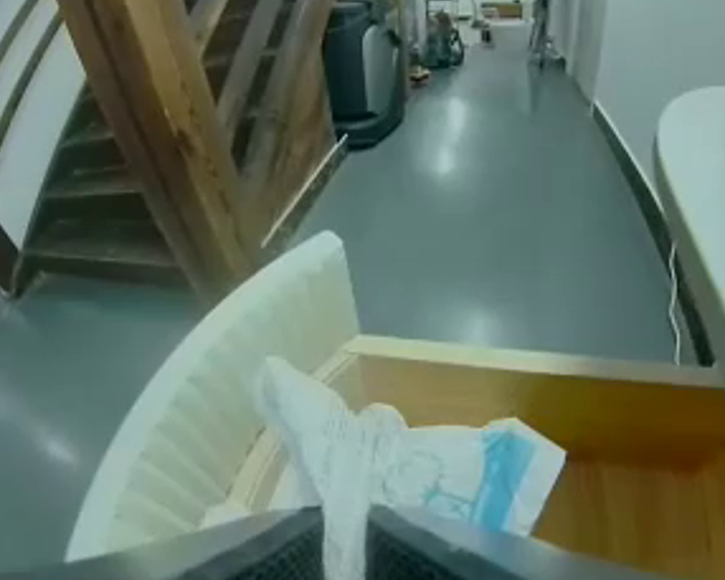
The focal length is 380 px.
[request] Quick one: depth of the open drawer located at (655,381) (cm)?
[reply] ~18.5 centimetres
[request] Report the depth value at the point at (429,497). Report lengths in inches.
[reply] ~4.2 inches
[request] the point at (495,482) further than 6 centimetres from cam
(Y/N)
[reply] Y
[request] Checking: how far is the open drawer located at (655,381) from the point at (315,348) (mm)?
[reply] ~199 millimetres
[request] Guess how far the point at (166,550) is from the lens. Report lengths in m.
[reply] ~0.065 metres
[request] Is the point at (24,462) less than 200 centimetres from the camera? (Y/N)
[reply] Y
